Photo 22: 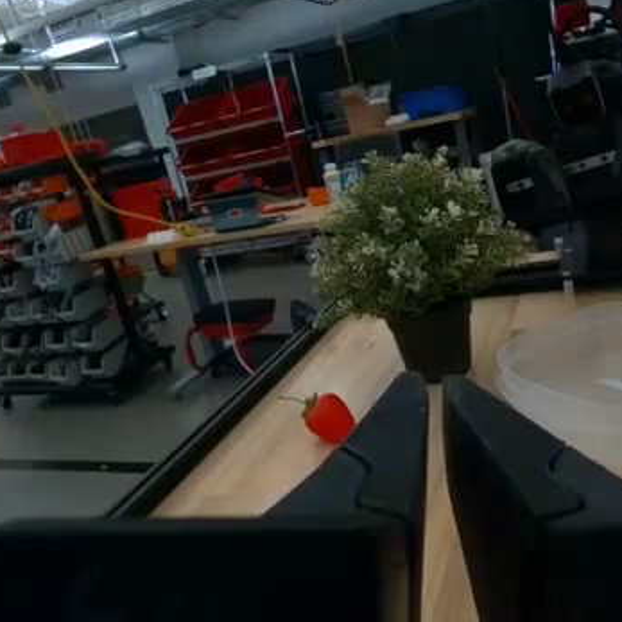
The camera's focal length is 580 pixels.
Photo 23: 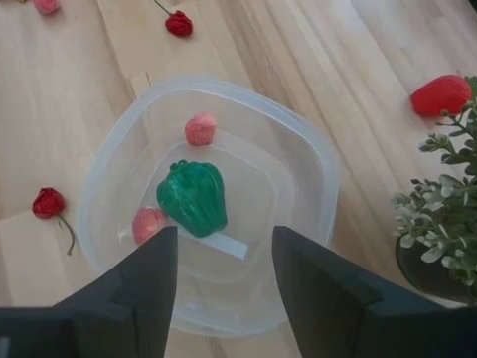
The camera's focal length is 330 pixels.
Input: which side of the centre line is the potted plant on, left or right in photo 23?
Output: right
